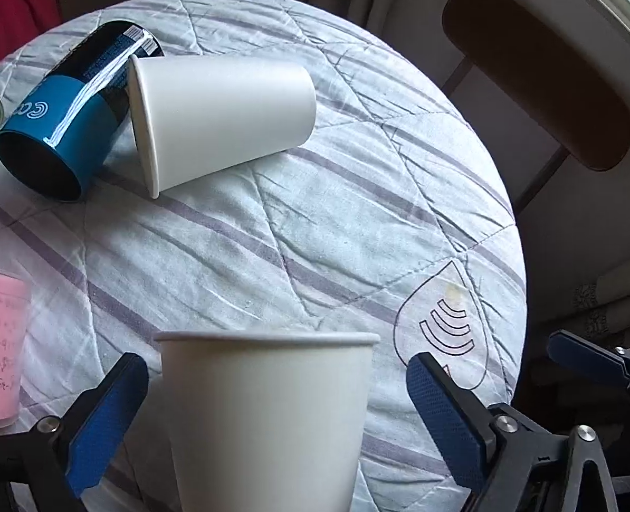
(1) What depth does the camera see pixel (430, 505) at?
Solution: ~4.8in
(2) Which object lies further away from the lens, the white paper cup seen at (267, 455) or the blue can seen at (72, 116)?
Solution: the blue can
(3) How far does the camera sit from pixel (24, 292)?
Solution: ~3.9in
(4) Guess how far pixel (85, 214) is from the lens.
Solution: ~5.7in
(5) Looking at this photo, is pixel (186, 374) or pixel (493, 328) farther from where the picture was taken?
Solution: pixel (493, 328)
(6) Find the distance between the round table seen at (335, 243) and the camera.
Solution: ~6.5in
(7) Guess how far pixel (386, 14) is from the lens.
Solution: ~23.7in
